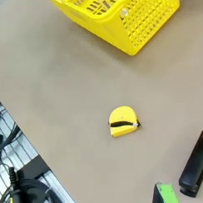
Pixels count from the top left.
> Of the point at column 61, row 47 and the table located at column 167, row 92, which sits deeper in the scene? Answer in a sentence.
Comparing the table located at column 167, row 92 and the point at column 61, row 47, the more distant object is the point at column 61, row 47.
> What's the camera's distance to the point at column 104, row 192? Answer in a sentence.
The point at column 104, row 192 sits 0.602 metres from the camera.
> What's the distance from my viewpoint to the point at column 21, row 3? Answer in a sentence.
From the viewpoint of this photo, the point at column 21, row 3 is 1.076 metres away.
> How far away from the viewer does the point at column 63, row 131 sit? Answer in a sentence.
From the viewpoint of this photo, the point at column 63, row 131 is 0.714 metres away.
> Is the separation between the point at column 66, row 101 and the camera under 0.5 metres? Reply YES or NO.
NO.
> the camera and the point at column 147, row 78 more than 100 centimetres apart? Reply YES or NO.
NO.
